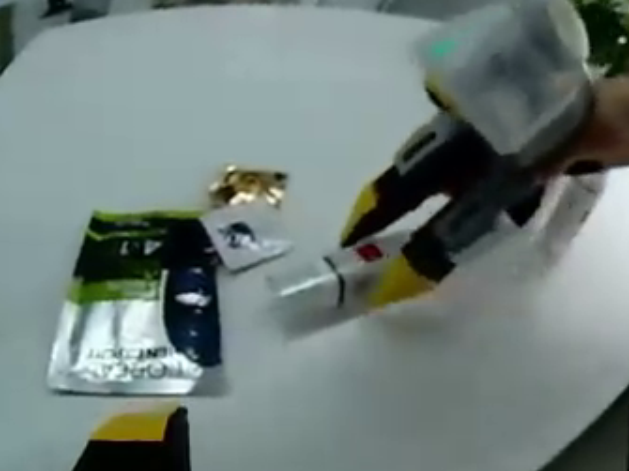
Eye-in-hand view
What's the depth of point (485, 410) in this frame? Give it in inches. Leave out the unit.
Answer:
8.3
What's the spatial distance between point (325, 395) and point (485, 410)? Give it in inches. Leave out the unit.
Answer:
3.9
I want the one farther from the camera, point (147, 269) or point (489, 438).
Answer:
point (147, 269)
What's the range from the camera to point (543, 451)? Give it in inches. Leave out the unit.
Answer:
7.3
Give the depth of point (190, 199) relative to the camera. Give it in inches. Leave out the unit.
Answer:
12.9
What's the 3D distance point (147, 269) to point (269, 312)? Give it in inches. Leave out the unit.
Answer:
3.7
Checking: how far is point (190, 199) from point (489, 438)? Give it in inches. Leave out the unit.
Answer:
11.3
whats closer to the camera point (269, 312) or point (325, 395)
Answer:
point (325, 395)
